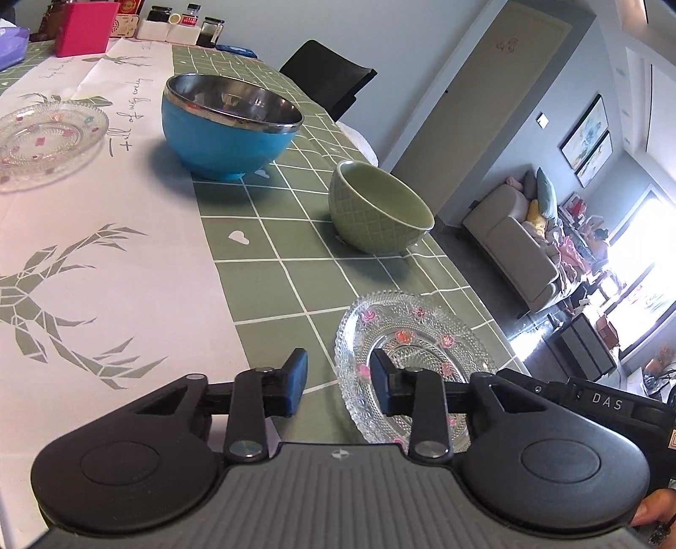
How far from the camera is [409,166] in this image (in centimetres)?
268.6

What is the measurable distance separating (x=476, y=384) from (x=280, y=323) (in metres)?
0.121

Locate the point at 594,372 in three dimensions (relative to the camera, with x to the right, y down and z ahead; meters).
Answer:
(2.148, 0.757, 1.922)

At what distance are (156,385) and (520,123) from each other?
254.4 cm

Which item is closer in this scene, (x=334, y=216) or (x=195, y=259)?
(x=195, y=259)

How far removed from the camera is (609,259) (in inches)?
120.18

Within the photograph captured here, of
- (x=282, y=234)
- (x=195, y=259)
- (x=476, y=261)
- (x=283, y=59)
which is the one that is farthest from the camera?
(x=476, y=261)

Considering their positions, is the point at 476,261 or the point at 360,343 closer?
the point at 360,343

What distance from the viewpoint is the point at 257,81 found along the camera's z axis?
551 millimetres

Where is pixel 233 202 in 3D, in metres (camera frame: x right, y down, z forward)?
(-0.085, -0.064, 0.240)

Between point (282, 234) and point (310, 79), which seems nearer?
point (282, 234)

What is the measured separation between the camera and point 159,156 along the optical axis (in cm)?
23.3

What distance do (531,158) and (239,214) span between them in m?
2.809

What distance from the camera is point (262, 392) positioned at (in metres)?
0.085

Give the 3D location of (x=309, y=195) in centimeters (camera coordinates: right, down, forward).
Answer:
(-2.9, -8.6, 30.4)

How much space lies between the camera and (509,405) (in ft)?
0.259

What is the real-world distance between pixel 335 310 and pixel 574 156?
3.634 meters

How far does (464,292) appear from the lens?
0.320m

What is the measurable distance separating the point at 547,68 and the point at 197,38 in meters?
2.268

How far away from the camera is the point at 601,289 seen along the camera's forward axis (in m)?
3.018

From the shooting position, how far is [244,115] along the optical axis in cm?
26.6

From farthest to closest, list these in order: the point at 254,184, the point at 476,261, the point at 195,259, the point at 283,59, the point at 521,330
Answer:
the point at 476,261 > the point at 521,330 > the point at 283,59 > the point at 254,184 > the point at 195,259

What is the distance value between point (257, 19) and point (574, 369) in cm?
312.9
